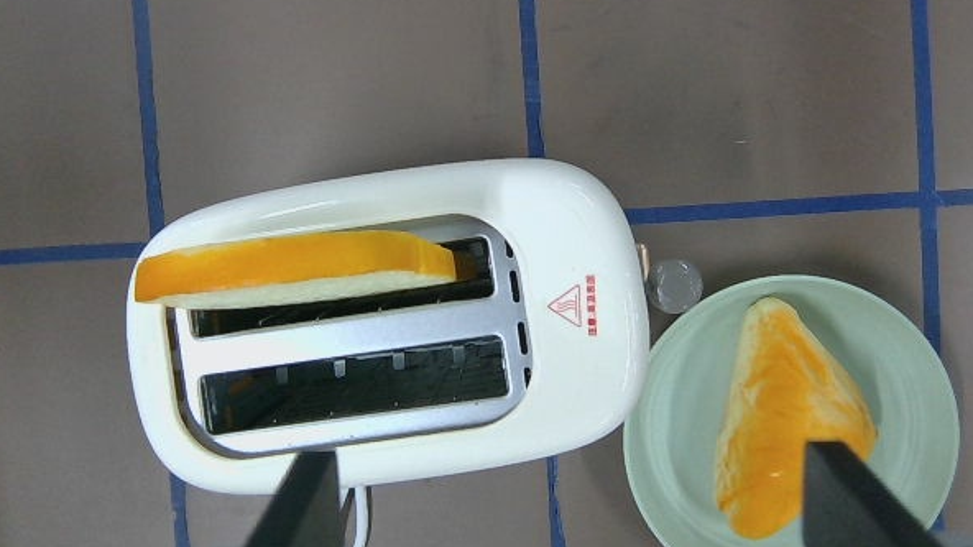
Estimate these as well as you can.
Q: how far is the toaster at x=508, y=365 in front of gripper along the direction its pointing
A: ~15.7 cm.
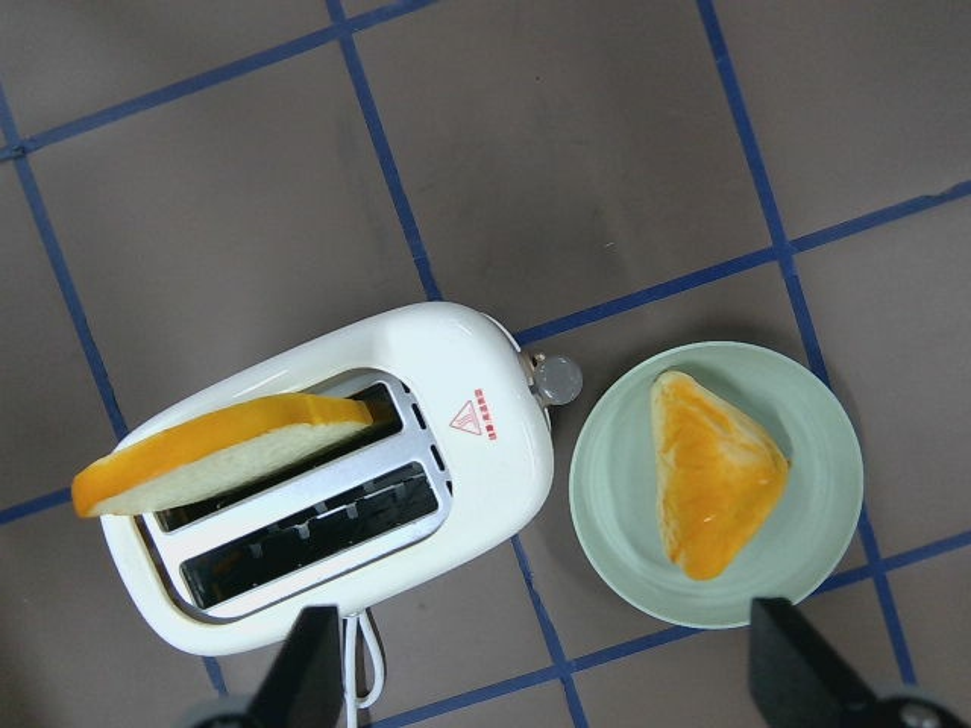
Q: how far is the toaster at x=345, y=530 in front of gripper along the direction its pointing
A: ~21.9 cm.
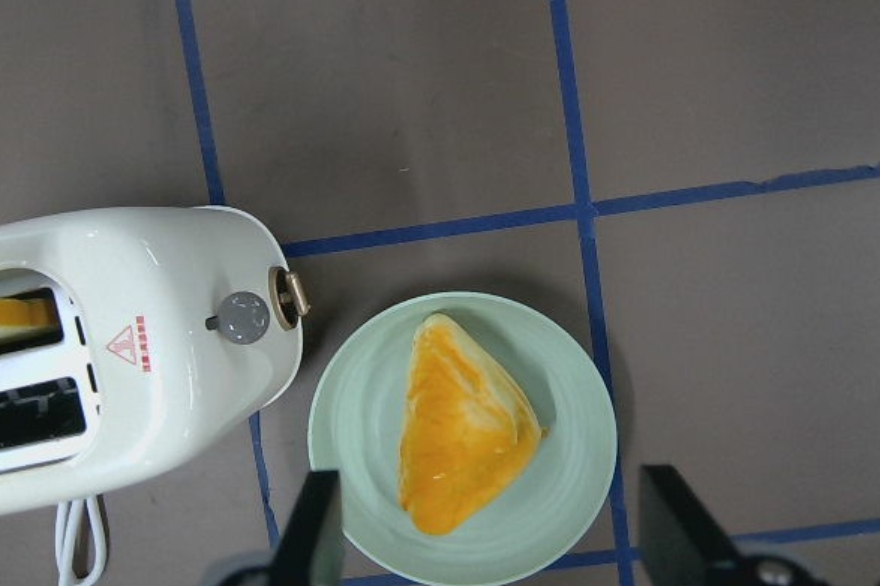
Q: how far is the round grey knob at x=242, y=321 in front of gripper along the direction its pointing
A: ~16.2 cm.
